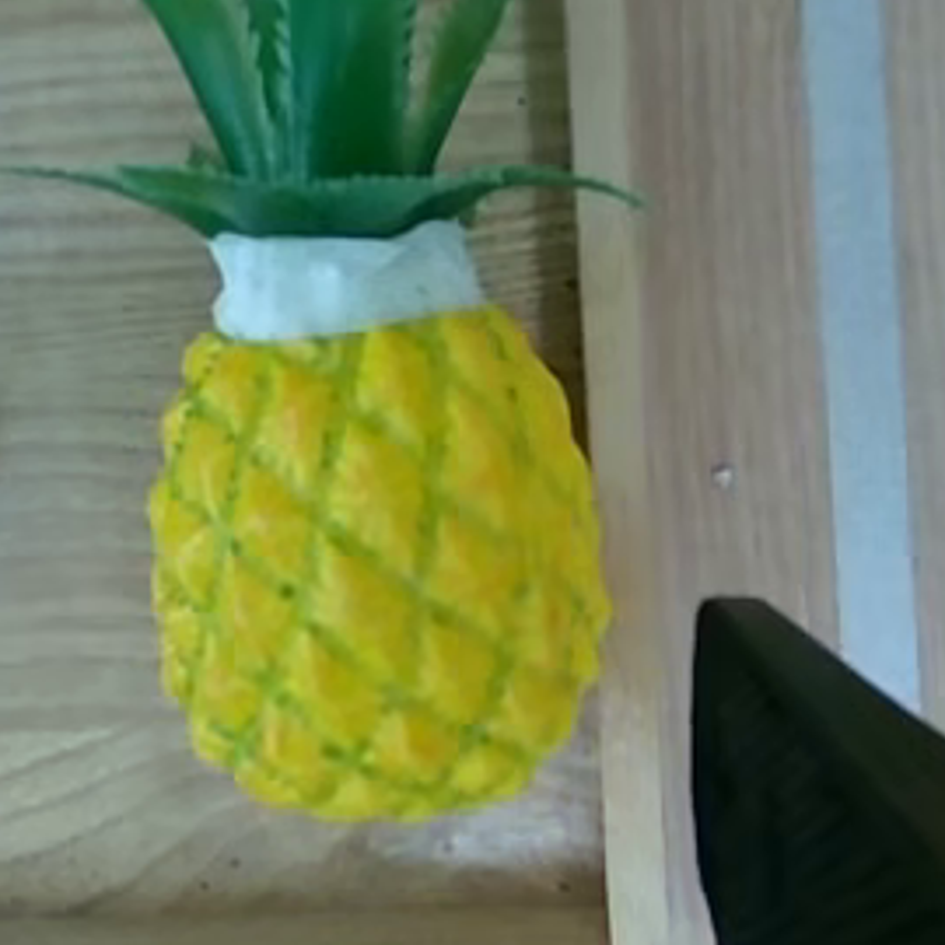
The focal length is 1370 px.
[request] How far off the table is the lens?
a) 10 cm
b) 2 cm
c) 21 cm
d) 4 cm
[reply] c) 21 cm
